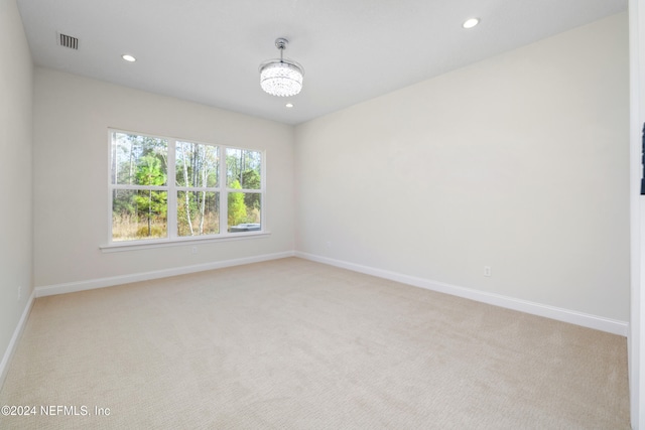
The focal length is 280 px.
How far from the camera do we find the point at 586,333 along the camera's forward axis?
2.51 metres

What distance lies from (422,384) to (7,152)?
11.1 ft

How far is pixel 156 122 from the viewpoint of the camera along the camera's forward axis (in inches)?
169

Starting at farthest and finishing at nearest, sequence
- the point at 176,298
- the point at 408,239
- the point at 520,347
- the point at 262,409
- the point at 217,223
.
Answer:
the point at 217,223, the point at 408,239, the point at 176,298, the point at 520,347, the point at 262,409

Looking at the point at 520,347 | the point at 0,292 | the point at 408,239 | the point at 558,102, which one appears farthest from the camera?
the point at 408,239

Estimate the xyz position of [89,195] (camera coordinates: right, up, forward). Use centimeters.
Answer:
(-312, 26, 379)

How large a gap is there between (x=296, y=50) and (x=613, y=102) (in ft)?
9.77

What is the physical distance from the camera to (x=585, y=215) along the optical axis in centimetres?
264

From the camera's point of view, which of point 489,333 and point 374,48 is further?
point 374,48

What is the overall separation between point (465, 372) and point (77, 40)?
15.0ft

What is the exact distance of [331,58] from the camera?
322 centimetres

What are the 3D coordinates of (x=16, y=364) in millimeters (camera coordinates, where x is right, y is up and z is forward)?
(-2170, -1058, 2008)

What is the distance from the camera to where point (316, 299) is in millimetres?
3432

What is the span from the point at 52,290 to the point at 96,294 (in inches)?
20.4

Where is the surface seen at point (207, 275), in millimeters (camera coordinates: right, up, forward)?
(-1838, -963, 4508)

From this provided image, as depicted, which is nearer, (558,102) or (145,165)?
(558,102)

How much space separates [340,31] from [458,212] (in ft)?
8.02

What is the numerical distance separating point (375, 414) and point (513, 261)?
2.42 metres

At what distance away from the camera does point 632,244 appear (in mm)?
1556

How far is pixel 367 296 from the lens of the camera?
11.6 feet

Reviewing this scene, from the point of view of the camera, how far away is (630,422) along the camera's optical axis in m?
1.49

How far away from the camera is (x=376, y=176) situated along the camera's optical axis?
448 centimetres

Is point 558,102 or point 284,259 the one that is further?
point 284,259
